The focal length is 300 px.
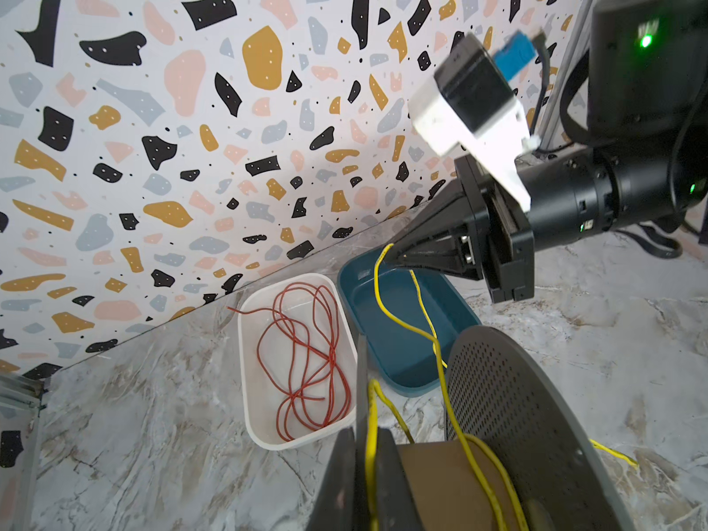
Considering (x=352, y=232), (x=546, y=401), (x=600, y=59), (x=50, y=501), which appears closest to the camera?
(x=546, y=401)

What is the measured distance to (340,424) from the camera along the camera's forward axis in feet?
1.217

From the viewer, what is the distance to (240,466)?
0.417 metres

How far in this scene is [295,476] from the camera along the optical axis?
399mm

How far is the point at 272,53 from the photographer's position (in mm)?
417

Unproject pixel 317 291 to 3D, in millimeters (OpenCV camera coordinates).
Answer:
(-63, 45, 531)

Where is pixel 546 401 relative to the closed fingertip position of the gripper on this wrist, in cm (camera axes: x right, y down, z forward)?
(6.0, -1.3, 0.2)

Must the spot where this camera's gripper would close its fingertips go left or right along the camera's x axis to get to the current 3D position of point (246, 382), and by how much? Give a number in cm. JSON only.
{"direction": "left", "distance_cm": 15.4}

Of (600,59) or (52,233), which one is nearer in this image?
(600,59)

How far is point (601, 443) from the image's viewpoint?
368 millimetres

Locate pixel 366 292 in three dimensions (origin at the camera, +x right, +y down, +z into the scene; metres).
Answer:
(0.023, 0.050, 0.558)

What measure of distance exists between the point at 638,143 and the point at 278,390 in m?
0.483

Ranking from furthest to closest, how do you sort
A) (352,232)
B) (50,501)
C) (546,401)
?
(352,232)
(50,501)
(546,401)

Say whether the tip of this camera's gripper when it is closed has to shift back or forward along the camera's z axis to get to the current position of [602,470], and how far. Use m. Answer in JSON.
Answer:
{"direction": "back", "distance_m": 0.018}

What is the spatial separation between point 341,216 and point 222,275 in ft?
0.864

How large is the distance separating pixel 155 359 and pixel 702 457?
81.7 centimetres

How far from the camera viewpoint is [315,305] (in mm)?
542

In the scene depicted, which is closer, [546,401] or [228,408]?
[546,401]

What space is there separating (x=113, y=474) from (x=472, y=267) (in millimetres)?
560

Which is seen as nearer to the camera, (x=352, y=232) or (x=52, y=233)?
(x=52, y=233)

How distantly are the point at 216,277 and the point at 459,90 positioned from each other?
22.07 inches

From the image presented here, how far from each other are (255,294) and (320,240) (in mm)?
194

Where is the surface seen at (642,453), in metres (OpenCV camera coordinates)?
(0.374, 0.227, 0.355)

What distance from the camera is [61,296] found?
48.5 centimetres

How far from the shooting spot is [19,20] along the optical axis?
1.026 ft

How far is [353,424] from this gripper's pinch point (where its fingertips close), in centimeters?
34.9

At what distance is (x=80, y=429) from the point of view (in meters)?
0.483
